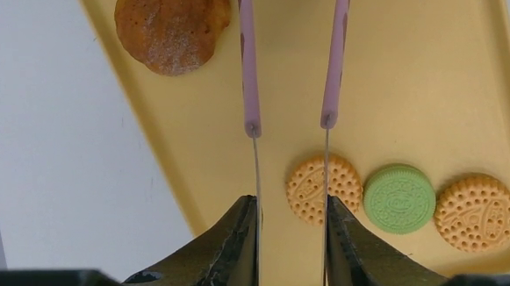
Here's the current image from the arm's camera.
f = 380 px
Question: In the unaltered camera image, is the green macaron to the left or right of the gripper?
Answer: right

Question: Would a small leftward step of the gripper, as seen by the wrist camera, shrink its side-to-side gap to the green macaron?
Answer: no

